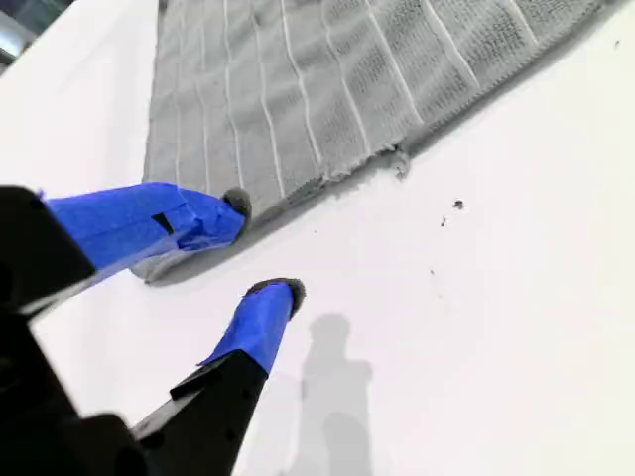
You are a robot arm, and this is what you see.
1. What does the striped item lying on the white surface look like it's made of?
It seems to be made of a soft woven fabric, like a cleaning cloth.
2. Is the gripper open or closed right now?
The gripper is open, with a gap between its fingertips.
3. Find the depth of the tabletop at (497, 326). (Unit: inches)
5.6 inches.
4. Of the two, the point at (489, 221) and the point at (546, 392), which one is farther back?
The point at (489, 221).
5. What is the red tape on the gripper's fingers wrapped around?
The tape is blue, not red.
